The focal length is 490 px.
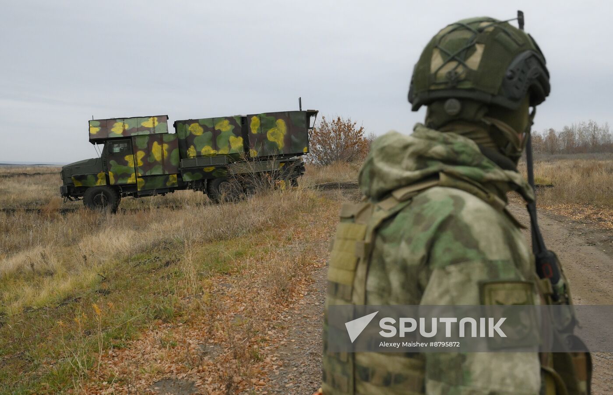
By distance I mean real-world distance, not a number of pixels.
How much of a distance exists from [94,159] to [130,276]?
9944 mm

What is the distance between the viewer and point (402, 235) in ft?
3.80

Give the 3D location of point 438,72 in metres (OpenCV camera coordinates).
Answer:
(0.37, -0.35, 1.39)

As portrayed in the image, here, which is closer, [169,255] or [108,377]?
[108,377]

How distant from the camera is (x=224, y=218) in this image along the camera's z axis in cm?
945

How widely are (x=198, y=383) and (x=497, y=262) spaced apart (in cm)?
307

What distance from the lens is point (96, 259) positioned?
836 cm

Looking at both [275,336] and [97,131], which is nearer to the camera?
[275,336]

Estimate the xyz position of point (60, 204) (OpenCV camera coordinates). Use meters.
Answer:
(-8.94, 0.24, 17.94)

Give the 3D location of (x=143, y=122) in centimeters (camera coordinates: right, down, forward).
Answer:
(-514, -238, 1562)

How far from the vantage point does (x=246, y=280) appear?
5844mm

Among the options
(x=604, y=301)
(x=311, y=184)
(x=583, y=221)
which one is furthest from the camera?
(x=311, y=184)

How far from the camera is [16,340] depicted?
4945 mm

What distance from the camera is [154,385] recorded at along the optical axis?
12.0ft

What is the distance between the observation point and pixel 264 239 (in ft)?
26.6

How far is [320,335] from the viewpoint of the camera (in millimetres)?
4387

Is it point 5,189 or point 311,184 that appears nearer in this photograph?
point 311,184

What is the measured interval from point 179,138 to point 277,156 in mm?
3111

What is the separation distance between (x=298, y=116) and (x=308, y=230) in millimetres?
7737

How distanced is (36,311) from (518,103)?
20.6 ft

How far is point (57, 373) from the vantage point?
3850 mm

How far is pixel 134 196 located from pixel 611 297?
46.1ft

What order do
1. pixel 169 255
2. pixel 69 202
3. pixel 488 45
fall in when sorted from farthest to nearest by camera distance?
pixel 69 202, pixel 169 255, pixel 488 45
